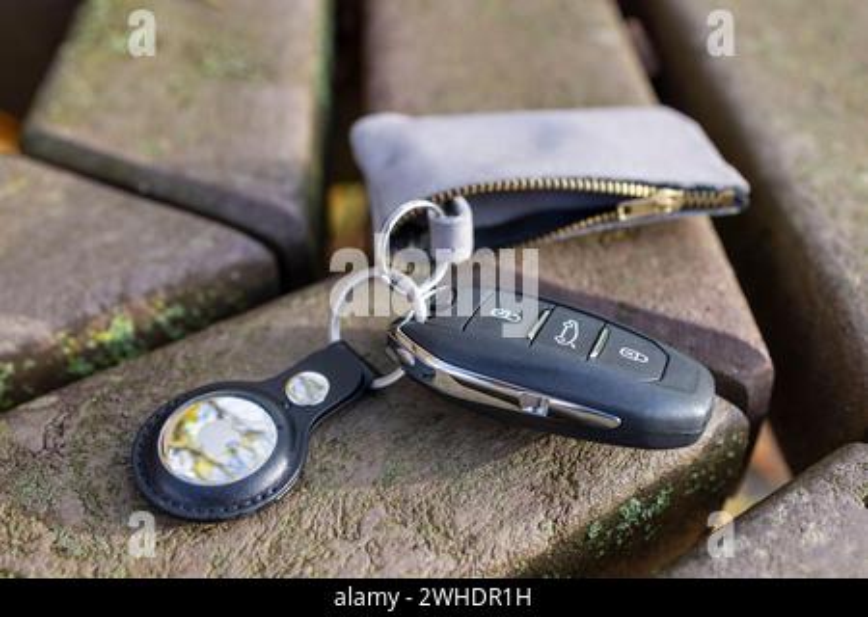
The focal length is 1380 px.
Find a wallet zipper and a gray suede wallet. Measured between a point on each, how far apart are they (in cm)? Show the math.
Wallet zipper: at (595, 186), depth ≈ 36.4 cm
Gray suede wallet: at (548, 168), depth ≈ 36.5 cm
Difference across the image ≈ 1.3 cm
Depth difference = 36.5 - 36.4 = 0.1 cm
Straight-line distance = √(difference across the image² + depth difference²) = √(1.3² + 0.1²) = 1.3 cm
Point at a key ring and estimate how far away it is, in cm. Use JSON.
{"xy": [392, 284], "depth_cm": 32.4}
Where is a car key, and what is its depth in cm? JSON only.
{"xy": [558, 369], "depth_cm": 30.1}
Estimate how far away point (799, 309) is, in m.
0.369
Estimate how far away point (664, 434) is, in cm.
29.8
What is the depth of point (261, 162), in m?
0.411
